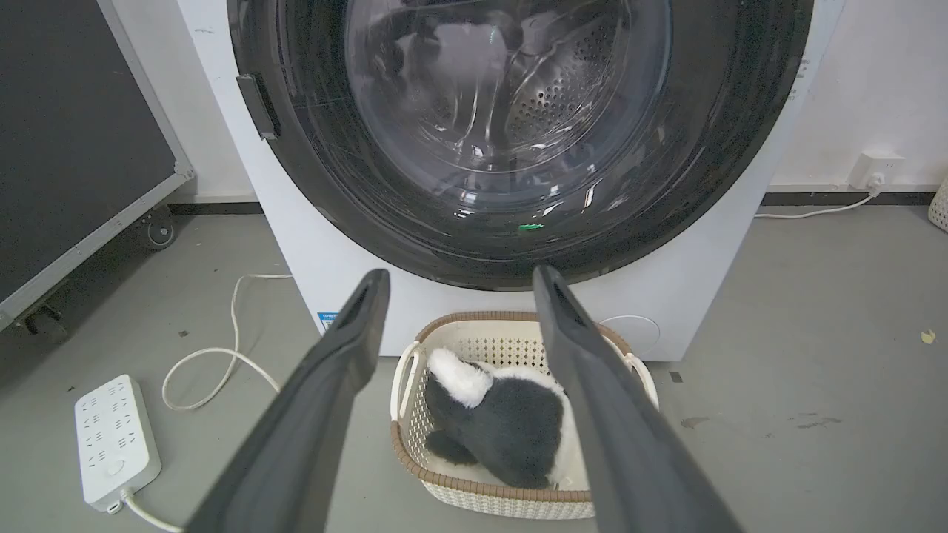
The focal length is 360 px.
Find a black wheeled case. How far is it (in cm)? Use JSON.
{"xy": [75, 147], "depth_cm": 75.0}
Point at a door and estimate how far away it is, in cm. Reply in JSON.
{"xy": [518, 186], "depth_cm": 43.3}
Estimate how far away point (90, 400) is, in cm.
61.2
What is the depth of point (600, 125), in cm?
39.2
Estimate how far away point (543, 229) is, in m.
0.41
